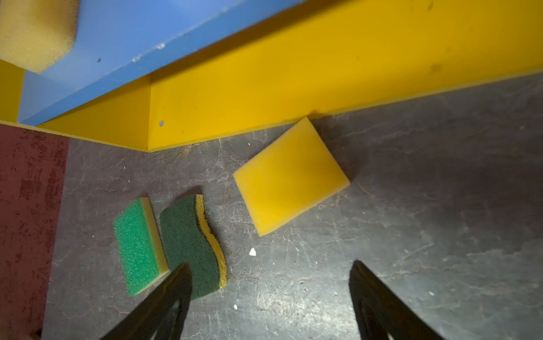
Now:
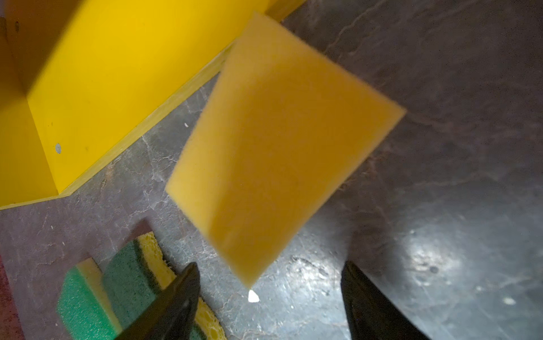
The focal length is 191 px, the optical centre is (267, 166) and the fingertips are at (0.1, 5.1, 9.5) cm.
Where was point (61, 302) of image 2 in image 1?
[119, 218]
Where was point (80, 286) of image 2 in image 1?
[140, 211]
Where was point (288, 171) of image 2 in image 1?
[298, 188]
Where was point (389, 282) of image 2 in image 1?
[328, 263]
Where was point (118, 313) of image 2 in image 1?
[167, 234]
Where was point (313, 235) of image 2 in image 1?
[298, 227]
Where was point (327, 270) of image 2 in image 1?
[300, 247]
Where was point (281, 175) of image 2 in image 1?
[294, 189]
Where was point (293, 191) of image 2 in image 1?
[298, 197]
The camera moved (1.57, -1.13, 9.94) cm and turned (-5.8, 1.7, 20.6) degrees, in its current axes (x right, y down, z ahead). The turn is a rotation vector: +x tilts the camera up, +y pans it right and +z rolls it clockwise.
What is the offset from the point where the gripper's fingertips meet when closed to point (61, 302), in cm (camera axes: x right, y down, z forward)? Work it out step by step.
Same point in image 1: (119, 218)
Lens distortion: small
Without the rotation = (119, 218) rotated by (5.8, -1.7, -20.6) degrees = (140, 248)
Shift in x = 140 − 61 = 79 px
Pixels from centre = 140 − 267 = -127 px
Depth = (focal length × move right − pixels from centre × move ahead) / shift = (191 × 1.57 − (-127) × 9.94) / 79 = (299.87 − (-1262.38)) / 79 = 1562.25 / 79 = 19.8 cm
Right of the camera ≈ -21.5 cm
Down from the camera ≈ 13.2 cm
Offset = (right, down, depth) − fingertips = (-21.5, 13.2, 19.8) − (0.1, 5.1, 9.5) = (-21.6, 8.1, 10.3) cm
Is that point where the fingertips would close? no
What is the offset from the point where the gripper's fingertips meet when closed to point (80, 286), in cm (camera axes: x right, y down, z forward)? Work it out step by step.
Same point in image 1: (140, 211)
Lens distortion: small
Without the rotation = (140, 211) rotated by (5.8, -1.7, -20.6) degrees = (156, 234)
Shift in x = 156 − 80 = 76 px
Pixels from centre = 156 − 267 = -111 px
Depth = (focal length × move right − pixels from centre × move ahead) / shift = (191 × 1.57 − (-111) × 9.94) / 76 = (299.87 − (-1103.34)) / 76 = 1403.21 / 76 = 18.5 cm
Right of the camera ≈ -18.2 cm
Down from the camera ≈ 10.9 cm
Offset = (right, down, depth) − fingertips = (-18.2, 10.9, 18.5) − (0.1, 5.1, 9.5) = (-18.3, 5.8, 9.0) cm
Is that point where the fingertips would close? no
